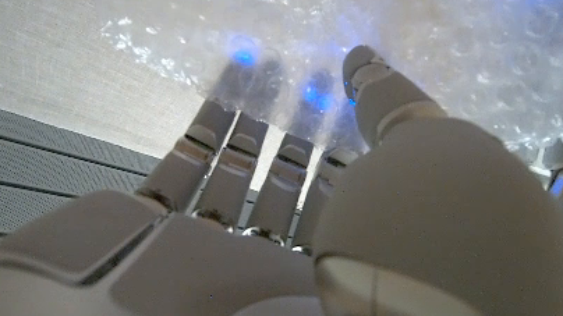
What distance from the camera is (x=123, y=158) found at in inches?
34.78

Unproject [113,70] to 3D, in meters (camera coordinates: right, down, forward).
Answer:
(-0.358, -0.173, 0.670)

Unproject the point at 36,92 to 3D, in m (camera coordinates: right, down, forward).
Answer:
(-0.528, -0.130, 0.679)

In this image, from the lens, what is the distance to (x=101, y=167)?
2.977 feet

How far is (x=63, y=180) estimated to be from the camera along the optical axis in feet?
2.96

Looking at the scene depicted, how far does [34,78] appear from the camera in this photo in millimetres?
655

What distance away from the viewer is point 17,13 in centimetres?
55.6

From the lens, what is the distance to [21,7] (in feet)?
1.80

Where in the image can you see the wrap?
[461, 28]

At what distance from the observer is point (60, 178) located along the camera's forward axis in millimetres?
897

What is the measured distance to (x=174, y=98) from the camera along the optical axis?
75.0cm
